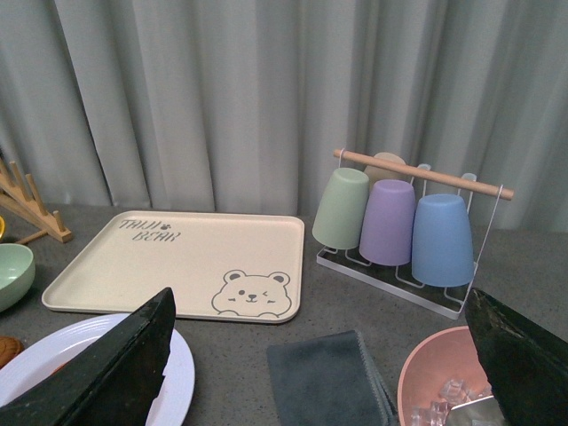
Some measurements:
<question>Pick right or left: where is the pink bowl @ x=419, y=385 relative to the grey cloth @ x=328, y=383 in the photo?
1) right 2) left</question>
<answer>1</answer>
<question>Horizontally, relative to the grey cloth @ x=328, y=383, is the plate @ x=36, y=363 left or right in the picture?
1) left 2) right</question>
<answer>1</answer>
